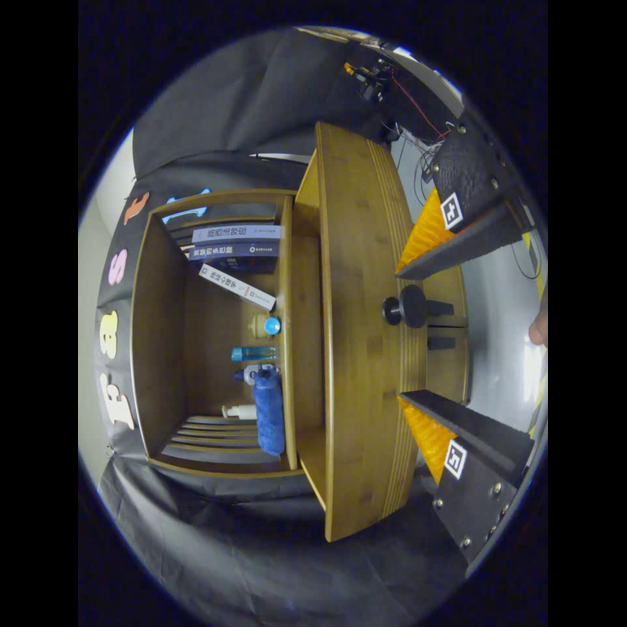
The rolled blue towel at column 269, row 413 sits 361 millimeters from the camera.
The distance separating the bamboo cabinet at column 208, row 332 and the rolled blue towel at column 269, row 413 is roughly 424 millimeters.
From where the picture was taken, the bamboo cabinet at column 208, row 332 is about 630 millimeters away.
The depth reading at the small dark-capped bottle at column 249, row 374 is 569 millimeters.
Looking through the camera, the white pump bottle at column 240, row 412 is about 514 millimeters away.
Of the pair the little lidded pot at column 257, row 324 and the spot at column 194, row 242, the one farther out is the little lidded pot at column 257, row 324.
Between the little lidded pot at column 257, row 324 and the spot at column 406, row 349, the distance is 478 millimeters.
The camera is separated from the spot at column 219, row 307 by 654 millimeters.
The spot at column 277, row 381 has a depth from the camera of 389 millimeters.
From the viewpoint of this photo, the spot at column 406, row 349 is 179 millimeters away.
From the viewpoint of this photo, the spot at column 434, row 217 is 87 millimeters away.
